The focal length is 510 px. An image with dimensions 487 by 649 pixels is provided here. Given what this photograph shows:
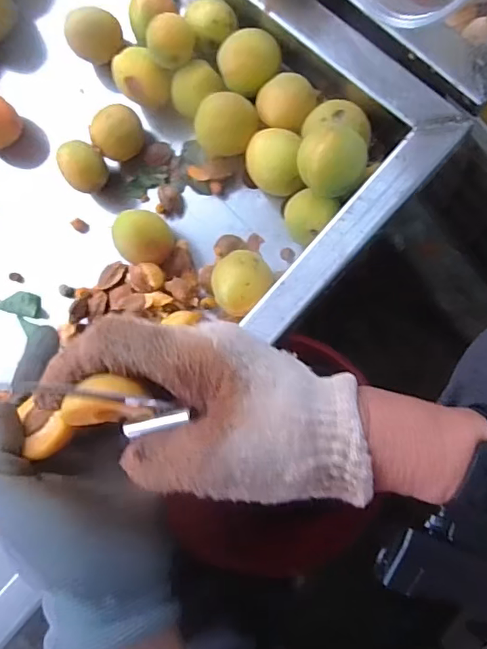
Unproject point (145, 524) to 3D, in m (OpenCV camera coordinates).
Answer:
(-0.049, 0.103, 0.266)

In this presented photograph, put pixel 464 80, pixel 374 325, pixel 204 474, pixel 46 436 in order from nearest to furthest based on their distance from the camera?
pixel 204 474, pixel 46 436, pixel 464 80, pixel 374 325

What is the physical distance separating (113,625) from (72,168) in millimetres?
300

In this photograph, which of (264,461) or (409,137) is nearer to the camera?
(264,461)

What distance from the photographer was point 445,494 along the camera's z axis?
21.3 cm

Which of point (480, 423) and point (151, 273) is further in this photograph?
point (151, 273)

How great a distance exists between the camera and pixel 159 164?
1.299 feet

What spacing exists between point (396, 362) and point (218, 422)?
22.58 inches

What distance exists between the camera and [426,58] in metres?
0.311

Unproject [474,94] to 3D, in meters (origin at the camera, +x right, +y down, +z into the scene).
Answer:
(0.142, -0.140, 0.300)

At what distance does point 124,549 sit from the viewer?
253 millimetres

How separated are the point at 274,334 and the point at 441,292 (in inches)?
19.12

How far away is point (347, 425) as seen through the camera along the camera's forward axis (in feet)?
0.689

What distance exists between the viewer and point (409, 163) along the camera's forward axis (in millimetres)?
307

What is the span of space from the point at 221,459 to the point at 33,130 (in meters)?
0.353

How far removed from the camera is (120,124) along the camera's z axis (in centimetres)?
37.6

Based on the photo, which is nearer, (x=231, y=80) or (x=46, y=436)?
(x=46, y=436)

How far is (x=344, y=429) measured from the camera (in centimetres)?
20.9

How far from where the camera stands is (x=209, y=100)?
0.353 metres

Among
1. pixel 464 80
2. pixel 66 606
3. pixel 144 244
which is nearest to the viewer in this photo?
pixel 66 606

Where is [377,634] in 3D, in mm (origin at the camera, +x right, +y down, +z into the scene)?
(188, 430, 683)

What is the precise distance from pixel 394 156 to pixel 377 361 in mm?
448
